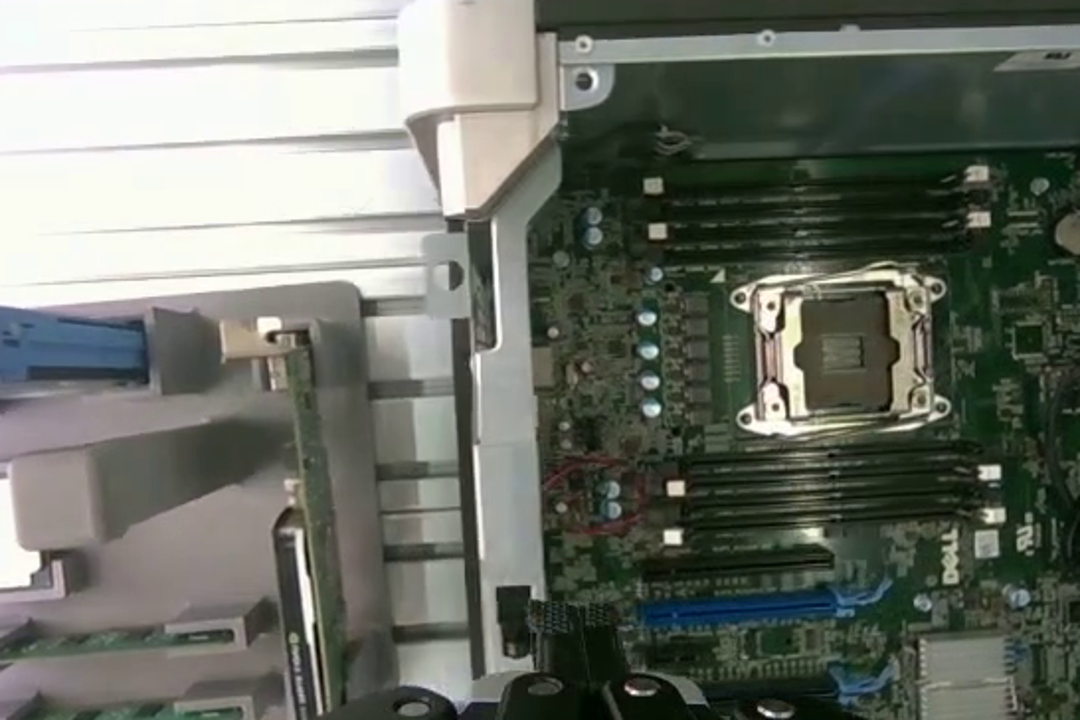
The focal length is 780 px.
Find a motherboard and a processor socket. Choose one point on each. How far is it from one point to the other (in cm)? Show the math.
Motherboard: pixel (802, 359), depth ≈ 36.0 cm
Processor socket: pixel (841, 339), depth ≈ 36.0 cm
Offset in the image plane ≈ 2.1 cm
Depth offset = 36.0 − 36.0 = 0.0 cm
Straight-line distance = √(offset in the image plane² + depth offset²) = √(2.1² + 0.0²) = 2.1 cm
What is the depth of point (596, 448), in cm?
36.0
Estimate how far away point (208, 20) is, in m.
0.370
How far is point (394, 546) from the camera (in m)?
0.379
